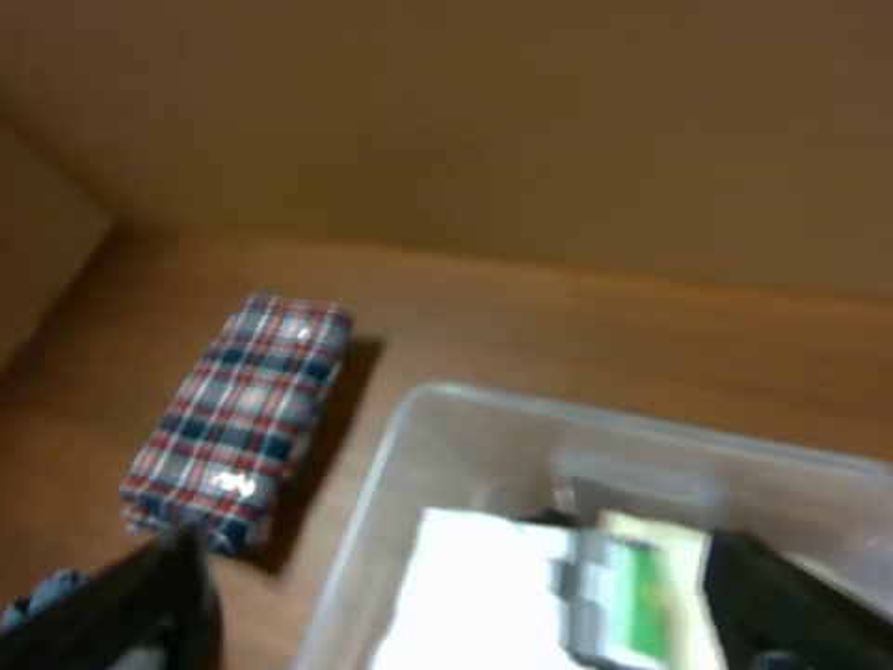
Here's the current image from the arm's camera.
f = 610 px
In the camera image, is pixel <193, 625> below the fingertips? yes
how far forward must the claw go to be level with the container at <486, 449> 26.8 centimetres
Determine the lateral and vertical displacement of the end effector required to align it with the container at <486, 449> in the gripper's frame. right 0.9 centimetres, then down 17.0 centimetres
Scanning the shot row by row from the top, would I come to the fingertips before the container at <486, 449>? no
